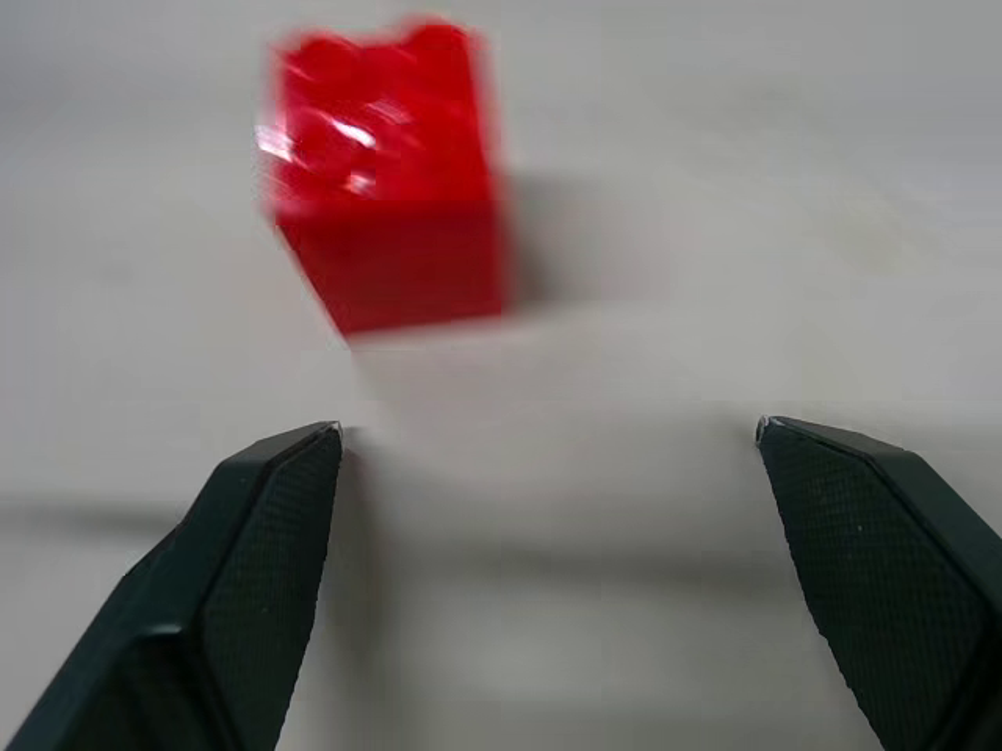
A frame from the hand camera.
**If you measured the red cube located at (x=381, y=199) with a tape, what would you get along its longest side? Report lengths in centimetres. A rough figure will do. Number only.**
4

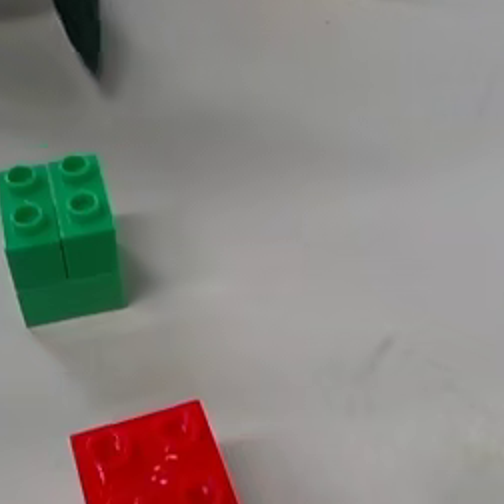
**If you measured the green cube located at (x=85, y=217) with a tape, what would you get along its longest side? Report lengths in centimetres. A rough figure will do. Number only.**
4

